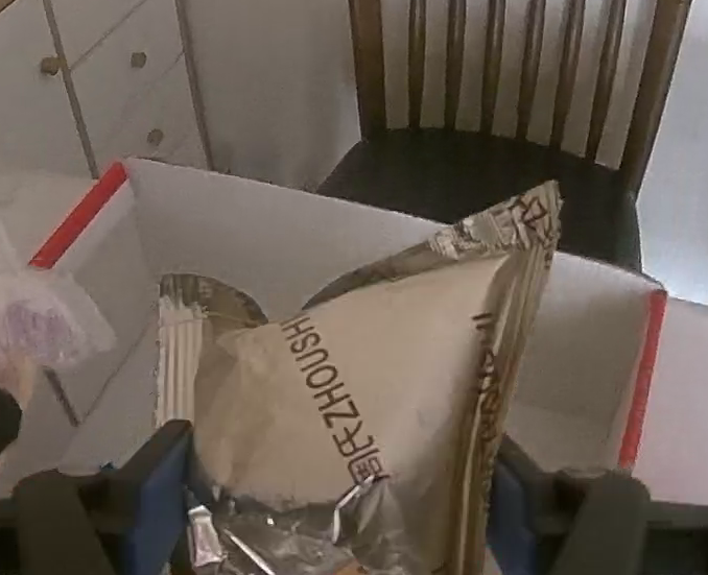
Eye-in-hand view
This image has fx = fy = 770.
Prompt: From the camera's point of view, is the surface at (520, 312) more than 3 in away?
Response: yes

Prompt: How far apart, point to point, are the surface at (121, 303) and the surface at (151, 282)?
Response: about 1.2 in

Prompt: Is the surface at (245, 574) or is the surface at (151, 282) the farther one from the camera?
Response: the surface at (151, 282)

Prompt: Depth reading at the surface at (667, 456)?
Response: about 14.2 in

